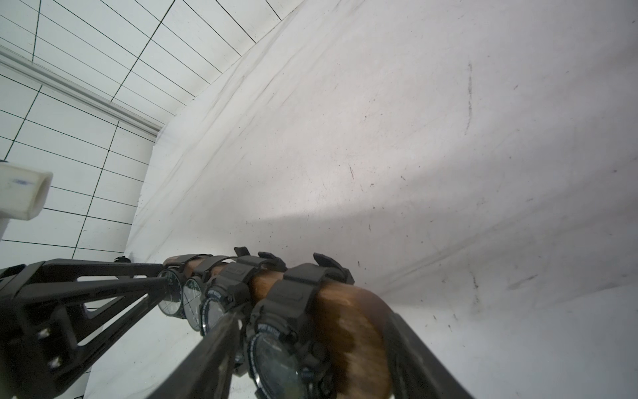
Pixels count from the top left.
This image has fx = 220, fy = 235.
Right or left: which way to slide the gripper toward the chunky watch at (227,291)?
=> To center on the chunky watch at (227,291), the arm must translate left.
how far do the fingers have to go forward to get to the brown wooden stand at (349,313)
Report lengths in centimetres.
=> Depth-wise, along the approach, the brown wooden stand at (349,313) lies in front of the fingers by 1.0 cm.
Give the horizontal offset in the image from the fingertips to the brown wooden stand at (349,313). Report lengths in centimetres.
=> The horizontal offset in the image from the tool tip to the brown wooden stand at (349,313) is 1.8 cm to the right.
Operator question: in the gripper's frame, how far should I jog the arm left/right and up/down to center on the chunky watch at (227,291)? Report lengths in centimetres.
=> To center the chunky watch at (227,291) on the tool axis, the gripper moves 5.3 cm to the left and 2.3 cm down.
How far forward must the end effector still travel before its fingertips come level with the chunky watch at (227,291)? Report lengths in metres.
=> Along the tool axis, the chunky watch at (227,291) sits beyond the tool tip by 0.038 m.
